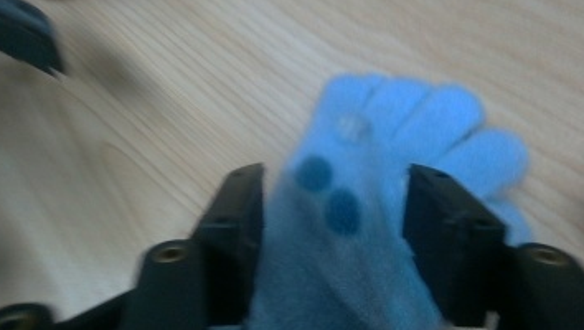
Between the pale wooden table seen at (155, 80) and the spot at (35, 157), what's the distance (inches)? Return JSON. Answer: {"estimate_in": 2.5}
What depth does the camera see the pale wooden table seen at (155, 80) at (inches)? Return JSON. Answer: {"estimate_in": 6.9}
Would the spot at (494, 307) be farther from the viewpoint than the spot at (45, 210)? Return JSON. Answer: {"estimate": false}
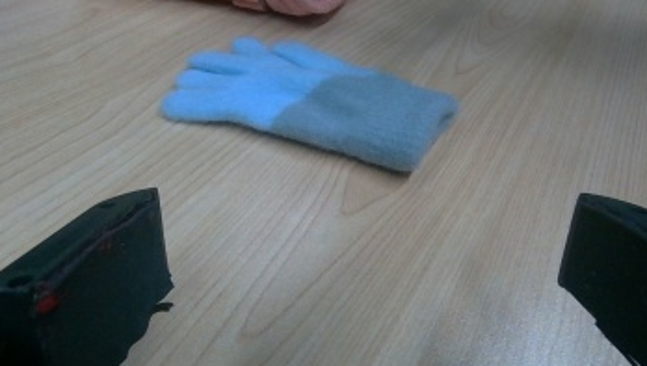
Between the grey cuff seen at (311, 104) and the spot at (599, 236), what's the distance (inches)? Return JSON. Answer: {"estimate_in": 5.1}
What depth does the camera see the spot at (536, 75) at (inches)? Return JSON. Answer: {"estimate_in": 9.5}
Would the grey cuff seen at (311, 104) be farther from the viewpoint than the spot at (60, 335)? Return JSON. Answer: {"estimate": true}
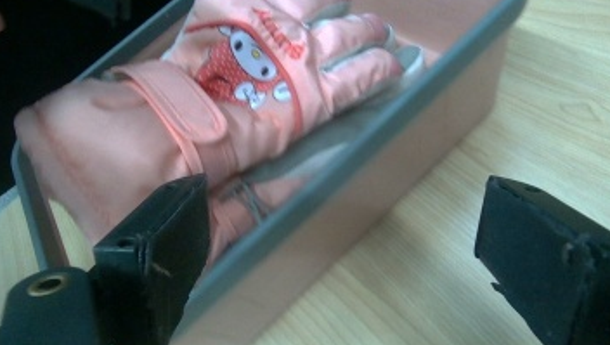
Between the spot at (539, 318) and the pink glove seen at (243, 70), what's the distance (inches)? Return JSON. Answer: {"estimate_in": 6.0}
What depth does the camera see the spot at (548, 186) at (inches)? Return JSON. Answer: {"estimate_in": 7.9}
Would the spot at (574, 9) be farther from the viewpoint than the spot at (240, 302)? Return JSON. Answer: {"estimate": true}
